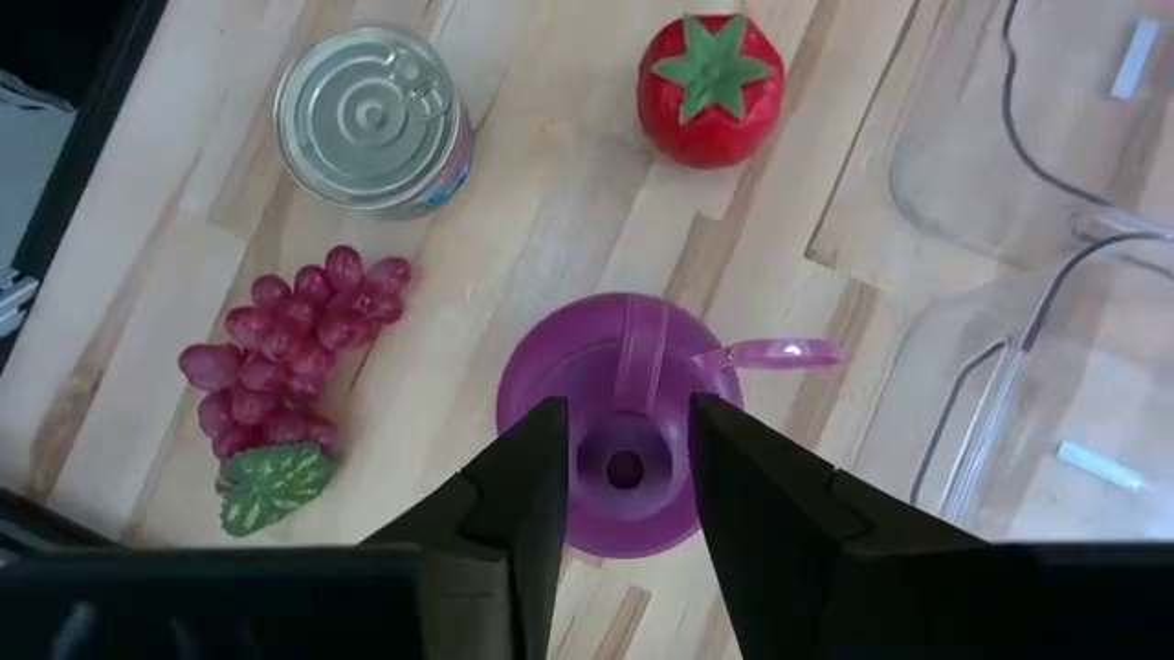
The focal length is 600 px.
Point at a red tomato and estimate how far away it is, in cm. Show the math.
Location: (710, 55)
Edges: (637, 91), (782, 91)
Size in the image = 782 - 637 = 145 px
Real size ≈ 6.0 cm
Distance = focal length · real size / size in the image = 600 · 6.0 / 145 = 24.8 cm
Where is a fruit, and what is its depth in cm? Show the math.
Location: (210, 360)
Edges: (210, 345), (210, 391)
Size in the image = 391 - 345 = 46 px
Real size ≈ 2.0 cm
Distance = focal length · real size / size in the image = 600 · 2.0 / 46 = 26.1 cm
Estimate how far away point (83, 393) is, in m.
0.315
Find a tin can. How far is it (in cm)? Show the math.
Location: (369, 110)
Edges: (283, 157), (457, 99)
Size in the image = √((457 - 283)² + (157 - 99)²) = 183 px
Real size ≈ 8.4 cm
Distance = focal length · real size / size in the image = 600 · 8.4 / 183 = 27.5 cm
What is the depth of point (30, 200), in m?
0.321
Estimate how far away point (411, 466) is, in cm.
30.4
